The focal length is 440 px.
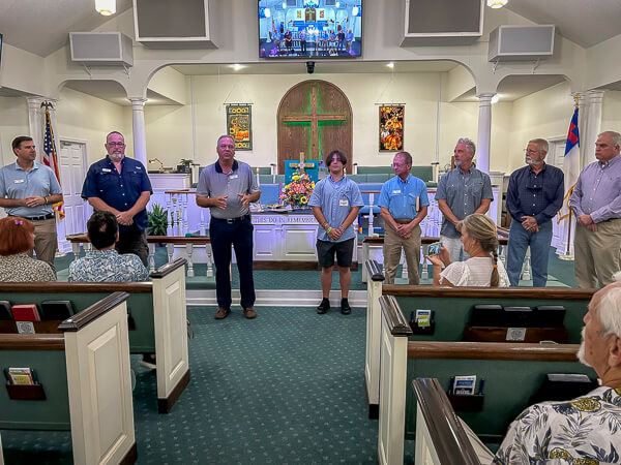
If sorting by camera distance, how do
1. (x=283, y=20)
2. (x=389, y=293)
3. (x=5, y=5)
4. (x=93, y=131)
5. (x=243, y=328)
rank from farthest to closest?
(x=93, y=131), (x=283, y=20), (x=5, y=5), (x=243, y=328), (x=389, y=293)

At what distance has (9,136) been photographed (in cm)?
650

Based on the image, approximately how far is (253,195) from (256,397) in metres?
1.76

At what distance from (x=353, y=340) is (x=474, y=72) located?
454cm

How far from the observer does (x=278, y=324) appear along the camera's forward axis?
3826 mm

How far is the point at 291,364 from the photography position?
3.07 meters

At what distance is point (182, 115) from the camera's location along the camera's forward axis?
35.6 ft

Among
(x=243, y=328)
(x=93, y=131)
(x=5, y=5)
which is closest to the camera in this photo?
(x=243, y=328)

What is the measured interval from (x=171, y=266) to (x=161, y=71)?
786 centimetres

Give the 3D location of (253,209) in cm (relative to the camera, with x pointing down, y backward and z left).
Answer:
(-30, -575, 75)

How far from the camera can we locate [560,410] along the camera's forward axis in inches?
36.6

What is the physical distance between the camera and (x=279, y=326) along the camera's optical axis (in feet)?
12.5

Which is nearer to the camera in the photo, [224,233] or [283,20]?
[224,233]

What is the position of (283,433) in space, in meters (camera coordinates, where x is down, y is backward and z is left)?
(1.04, -2.27, 0.14)

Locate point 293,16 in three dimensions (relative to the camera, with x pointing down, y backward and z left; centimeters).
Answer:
(-293, -597, 23)

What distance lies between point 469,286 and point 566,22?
5.11 meters

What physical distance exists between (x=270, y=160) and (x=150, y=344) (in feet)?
28.7

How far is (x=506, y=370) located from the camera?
61.5 inches

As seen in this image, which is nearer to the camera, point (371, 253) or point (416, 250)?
point (416, 250)

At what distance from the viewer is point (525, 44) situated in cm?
580

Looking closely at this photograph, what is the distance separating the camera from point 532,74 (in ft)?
20.4

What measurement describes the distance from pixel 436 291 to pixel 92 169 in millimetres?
2919

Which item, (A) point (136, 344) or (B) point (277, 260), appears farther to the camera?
(B) point (277, 260)
